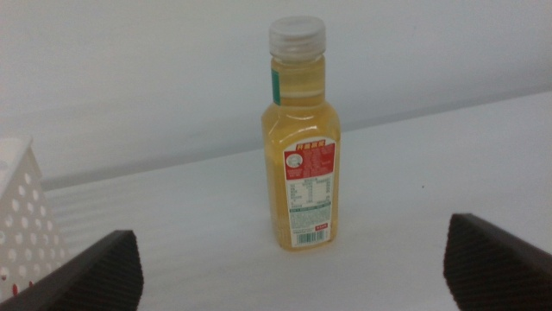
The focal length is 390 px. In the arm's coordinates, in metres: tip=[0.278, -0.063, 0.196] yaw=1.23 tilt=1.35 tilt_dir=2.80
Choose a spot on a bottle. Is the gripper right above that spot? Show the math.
Bottle: at (302, 129)
Where the gripper would land: below the image
Offset right in the image ≈ 0.015 m
Offset up in the image ≈ 0.169 m
Image right, in the arm's axes = (cos(yaw), sin(yaw)) = (cos(1.23), sin(1.23)) = (0.334, 0.942)
Image up, in the arm's axes = (-sin(yaw), cos(yaw)) = (-0.942, 0.334)
Move = offset right * image right + offset up * image up = 0.015 * (0.334, 0.942) + 0.169 * (-0.942, 0.334) = (-0.154, 0.071) m
New position = tip + move = (0.278, -0.063) + (-0.154, 0.071) = (0.124, 0.008) m
Distance to move = sqrt((-0.154)^2 + 0.071^2) = 0.170 m
Lined up (within 0.02 m)? 0.170 >= 0.02, so no
